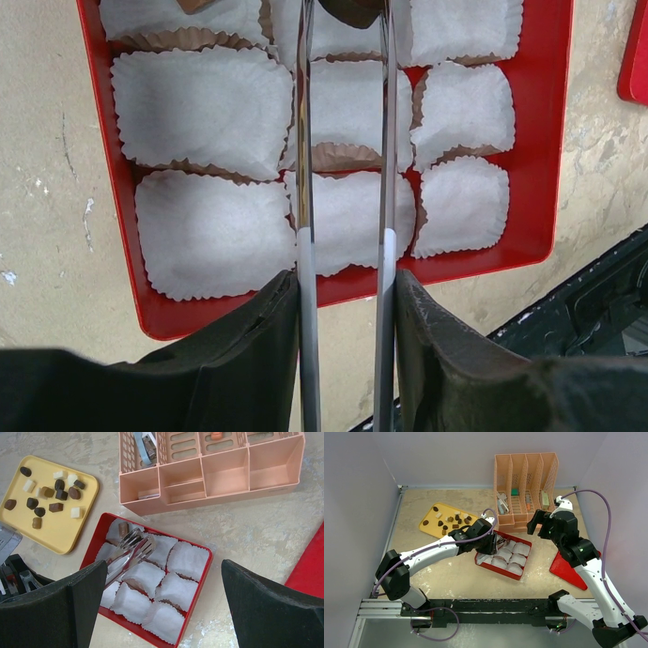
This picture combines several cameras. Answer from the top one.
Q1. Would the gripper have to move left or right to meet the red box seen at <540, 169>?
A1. right

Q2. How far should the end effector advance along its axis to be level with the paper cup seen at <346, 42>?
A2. ~15.6 cm

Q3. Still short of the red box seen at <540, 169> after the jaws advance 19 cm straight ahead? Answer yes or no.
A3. no

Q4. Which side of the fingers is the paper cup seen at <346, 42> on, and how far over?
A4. 0.6 cm left

